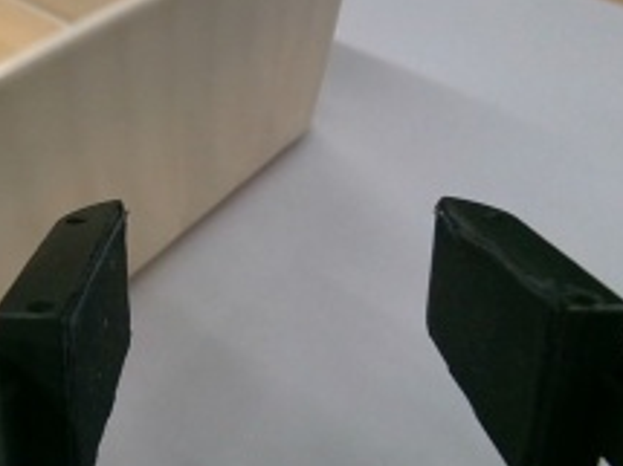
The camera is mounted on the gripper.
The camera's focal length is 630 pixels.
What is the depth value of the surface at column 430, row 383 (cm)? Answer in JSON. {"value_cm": 18}
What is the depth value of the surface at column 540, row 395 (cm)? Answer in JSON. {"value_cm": 8}
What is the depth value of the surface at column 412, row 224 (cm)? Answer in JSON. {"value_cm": 22}
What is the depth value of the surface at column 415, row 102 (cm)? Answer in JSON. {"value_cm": 26}
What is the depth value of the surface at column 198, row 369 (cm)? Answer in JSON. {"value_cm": 17}
